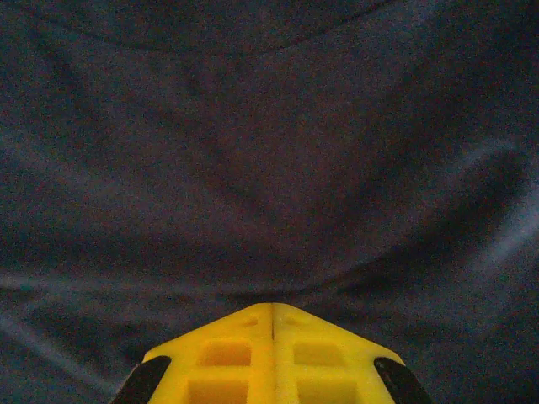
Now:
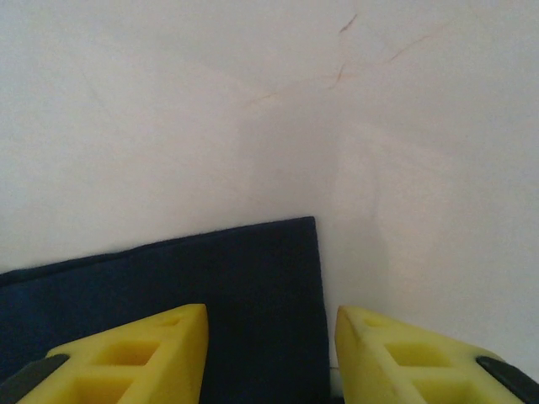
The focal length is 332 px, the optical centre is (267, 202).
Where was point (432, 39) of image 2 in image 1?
out of view
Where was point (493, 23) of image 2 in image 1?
out of view
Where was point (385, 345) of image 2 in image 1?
on the gripper
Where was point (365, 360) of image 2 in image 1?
on the gripper
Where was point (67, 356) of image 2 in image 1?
on the gripper
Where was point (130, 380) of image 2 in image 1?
on the gripper
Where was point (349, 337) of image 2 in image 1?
on the gripper
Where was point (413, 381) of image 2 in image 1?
on the gripper
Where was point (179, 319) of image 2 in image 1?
on the gripper
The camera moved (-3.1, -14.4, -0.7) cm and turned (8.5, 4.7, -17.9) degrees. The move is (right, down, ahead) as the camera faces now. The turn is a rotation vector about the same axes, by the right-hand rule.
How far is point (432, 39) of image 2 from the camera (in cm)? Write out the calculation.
Match in image 1: out of view, so can't triangulate
Depth by eye ≈ 8.5 cm
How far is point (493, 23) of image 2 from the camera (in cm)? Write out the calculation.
Match in image 1: out of view, so can't triangulate
Depth by eye ≈ 8.4 cm
